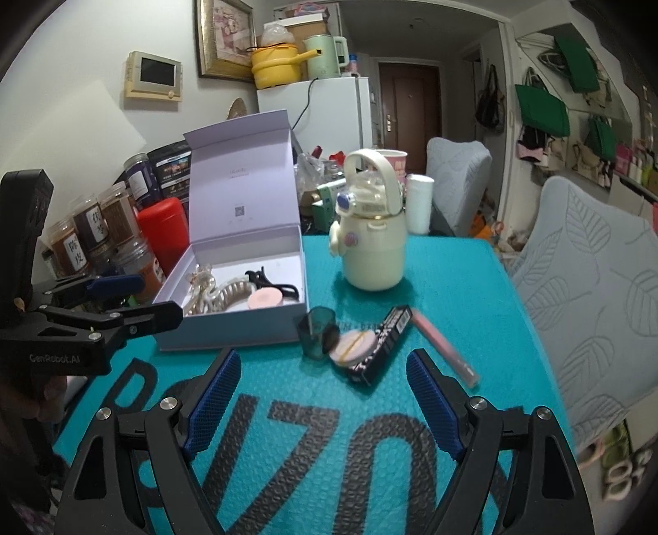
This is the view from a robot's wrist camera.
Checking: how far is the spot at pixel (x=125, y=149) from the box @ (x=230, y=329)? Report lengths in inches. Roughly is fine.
19 in
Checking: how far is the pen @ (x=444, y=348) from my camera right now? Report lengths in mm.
256 mm
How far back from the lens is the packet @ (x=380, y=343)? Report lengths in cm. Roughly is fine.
25 cm
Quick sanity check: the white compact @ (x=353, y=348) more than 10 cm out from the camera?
Yes
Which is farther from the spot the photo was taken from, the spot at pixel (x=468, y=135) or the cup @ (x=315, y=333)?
The spot at pixel (x=468, y=135)
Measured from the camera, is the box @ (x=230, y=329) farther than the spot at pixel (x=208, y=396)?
Yes
